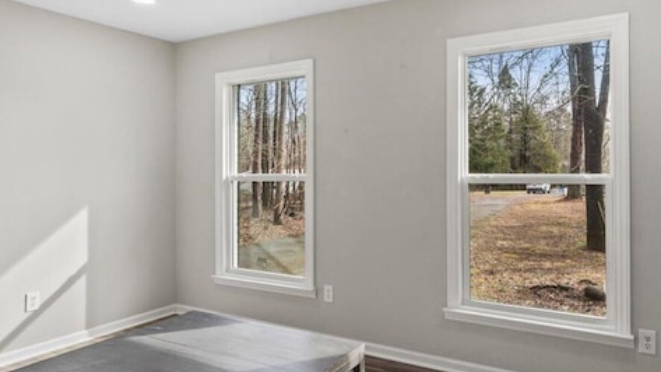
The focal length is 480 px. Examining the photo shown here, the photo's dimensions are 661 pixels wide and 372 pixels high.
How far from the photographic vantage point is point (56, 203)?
363cm

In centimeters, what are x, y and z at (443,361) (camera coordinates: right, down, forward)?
(70, 108, 294)

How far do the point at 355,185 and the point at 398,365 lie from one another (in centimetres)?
120

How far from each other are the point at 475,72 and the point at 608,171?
96cm

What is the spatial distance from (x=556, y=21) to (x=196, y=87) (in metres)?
2.93

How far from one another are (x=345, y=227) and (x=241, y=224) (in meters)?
1.16

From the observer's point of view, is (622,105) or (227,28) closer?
(622,105)

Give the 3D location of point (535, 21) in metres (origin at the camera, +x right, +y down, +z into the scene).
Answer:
(1.16, -0.92, 2.61)

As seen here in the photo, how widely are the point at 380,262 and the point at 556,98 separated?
150cm

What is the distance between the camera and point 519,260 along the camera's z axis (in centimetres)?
280

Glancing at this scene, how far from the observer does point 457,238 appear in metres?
2.89

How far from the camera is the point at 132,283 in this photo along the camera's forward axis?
4.12 metres

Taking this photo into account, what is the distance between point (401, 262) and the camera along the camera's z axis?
3.11 metres

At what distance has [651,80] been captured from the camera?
2281 mm

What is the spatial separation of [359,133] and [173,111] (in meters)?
1.95

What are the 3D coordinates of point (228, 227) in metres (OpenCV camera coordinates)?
(-0.84, 0.34, 4.14)

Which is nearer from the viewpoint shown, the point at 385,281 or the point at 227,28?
the point at 385,281

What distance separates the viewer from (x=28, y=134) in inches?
136

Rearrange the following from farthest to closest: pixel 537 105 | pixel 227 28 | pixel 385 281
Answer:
pixel 227 28 > pixel 385 281 > pixel 537 105

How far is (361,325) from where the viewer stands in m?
3.30

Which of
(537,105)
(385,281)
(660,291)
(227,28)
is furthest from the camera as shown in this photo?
(227,28)

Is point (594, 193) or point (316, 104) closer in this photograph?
point (594, 193)

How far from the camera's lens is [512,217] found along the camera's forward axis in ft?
9.18
